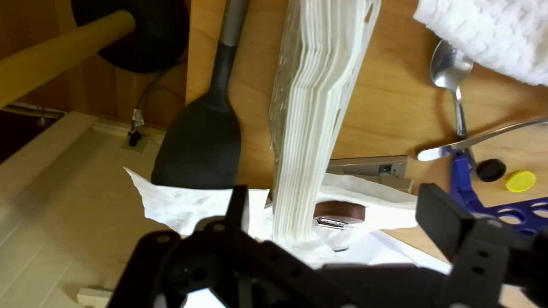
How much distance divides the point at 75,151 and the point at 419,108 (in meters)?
1.128

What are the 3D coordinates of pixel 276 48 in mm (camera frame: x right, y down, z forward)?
(1, -109, 317)

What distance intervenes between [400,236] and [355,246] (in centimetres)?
7.1

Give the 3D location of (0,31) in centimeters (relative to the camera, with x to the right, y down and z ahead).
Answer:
(-96.6, -44.0, 110.4)

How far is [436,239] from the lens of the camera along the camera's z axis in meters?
0.142

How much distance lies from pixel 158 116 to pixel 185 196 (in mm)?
1021

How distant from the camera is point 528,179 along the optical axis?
1.315 ft

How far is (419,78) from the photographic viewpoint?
33.6cm

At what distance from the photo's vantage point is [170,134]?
36.0 cm

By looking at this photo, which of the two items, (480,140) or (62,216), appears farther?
(62,216)

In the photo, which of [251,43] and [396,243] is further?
[396,243]

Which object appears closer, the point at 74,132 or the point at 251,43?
the point at 251,43

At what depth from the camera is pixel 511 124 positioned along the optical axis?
1.186ft

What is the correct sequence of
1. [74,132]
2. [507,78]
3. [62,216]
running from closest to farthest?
[507,78] → [62,216] → [74,132]

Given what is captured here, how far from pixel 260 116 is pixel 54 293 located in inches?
26.01

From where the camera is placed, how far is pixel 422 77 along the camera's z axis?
335mm

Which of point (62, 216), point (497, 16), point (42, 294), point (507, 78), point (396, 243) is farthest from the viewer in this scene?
point (62, 216)

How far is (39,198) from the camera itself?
887mm

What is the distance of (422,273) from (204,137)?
29.6 centimetres

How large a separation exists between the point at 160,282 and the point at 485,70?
1.216 feet

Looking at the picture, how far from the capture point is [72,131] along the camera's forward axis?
1.171 metres

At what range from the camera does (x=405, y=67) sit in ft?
1.082

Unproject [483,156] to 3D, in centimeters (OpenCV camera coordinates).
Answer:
(26.0, 0.0, 39.3)
